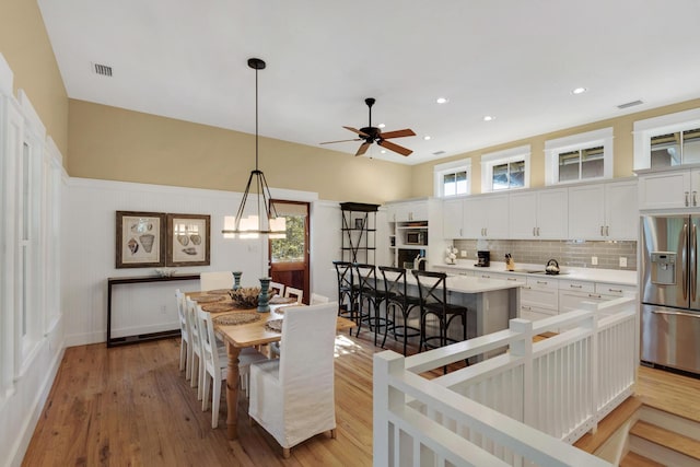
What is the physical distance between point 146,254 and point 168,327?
1.08 meters

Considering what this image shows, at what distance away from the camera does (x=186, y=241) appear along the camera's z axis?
502 cm

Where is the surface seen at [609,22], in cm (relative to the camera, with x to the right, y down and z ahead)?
(197, -160, 265)

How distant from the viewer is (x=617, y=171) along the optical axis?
15.3 ft

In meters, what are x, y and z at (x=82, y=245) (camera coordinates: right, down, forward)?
(-3.35, 0.15, 4.37)

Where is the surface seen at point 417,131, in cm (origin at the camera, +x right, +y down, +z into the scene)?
(104, -158, 543)

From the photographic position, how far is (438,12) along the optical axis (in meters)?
2.58

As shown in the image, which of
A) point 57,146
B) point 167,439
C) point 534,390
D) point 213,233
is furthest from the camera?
point 213,233

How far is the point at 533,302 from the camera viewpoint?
4.95 m

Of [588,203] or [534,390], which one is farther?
[588,203]

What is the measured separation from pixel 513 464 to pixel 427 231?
5070mm

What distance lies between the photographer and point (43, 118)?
2.84m

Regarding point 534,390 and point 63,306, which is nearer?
point 534,390

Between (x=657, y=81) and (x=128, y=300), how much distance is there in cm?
668

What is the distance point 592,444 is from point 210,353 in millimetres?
2781

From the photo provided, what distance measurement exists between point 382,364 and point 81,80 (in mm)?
4505

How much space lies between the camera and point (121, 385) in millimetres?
3297

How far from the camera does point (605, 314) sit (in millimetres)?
3264

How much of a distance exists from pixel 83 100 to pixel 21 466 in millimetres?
3996

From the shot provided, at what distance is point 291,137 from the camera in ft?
19.0

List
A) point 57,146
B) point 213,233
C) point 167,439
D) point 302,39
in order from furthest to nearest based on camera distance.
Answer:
point 213,233 > point 57,146 > point 302,39 > point 167,439

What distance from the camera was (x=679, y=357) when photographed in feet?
11.1

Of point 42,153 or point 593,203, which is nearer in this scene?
point 42,153
